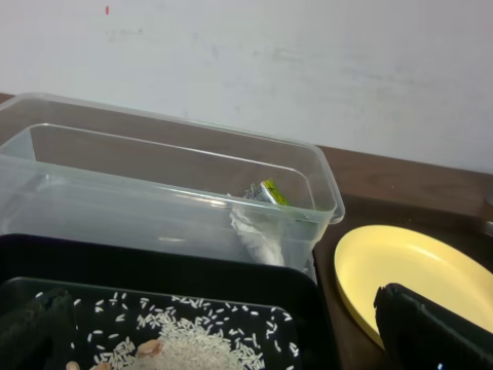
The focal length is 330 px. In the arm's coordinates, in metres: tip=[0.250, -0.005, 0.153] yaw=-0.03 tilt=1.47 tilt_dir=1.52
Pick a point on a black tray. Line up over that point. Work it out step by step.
Black tray: pixel (21, 265)
Where the gripper would land: below the image
Error right in the image ≈ -0.138 m
Error up in the image ≈ 0.131 m
Image right, in the arm's axes = (cos(yaw), sin(yaw)) = (cos(-0.03), sin(-0.03)) = (1.000, -0.030)
Image up, in the arm's axes = (-sin(yaw), cos(yaw)) = (0.030, 1.000)
Move = error right × image right + error up × image up = -0.138 × (1.000, -0.030) + 0.131 × (0.030, 1.000) = (-0.134, 0.135) m
Goal = tip + move = (0.250, -0.005) + (-0.134, 0.135) = (0.116, 0.130) m
Length of the move = √((-0.134)² + 0.135²) = 0.190 m
Lined up to begin with (within 0.02 m)? 0.190 ≥ 0.02, so no
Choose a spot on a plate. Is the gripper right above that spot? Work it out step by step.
Plate: pixel (386, 255)
Where the gripper would land: below the image
Error right in the image ≈ 0.218 m
Error up in the image ≈ 0.214 m
Image right, in the arm's axes = (cos(yaw), sin(yaw)) = (cos(-0.03), sin(-0.03)) = (1.000, -0.030)
Image up, in the arm's axes = (-sin(yaw), cos(yaw)) = (0.030, 1.000)
Move = error right × image right + error up × image up = 0.218 × (1.000, -0.030) + 0.214 × (0.030, 1.000) = (0.224, 0.207) m
Goal = tip + move = (0.250, -0.005) + (0.224, 0.207) = (0.474, 0.202) m
Length of the move = √(0.224² + 0.207²) = 0.305 m
Lined up (within 0.02 m)? 0.305 ≥ 0.02, so no
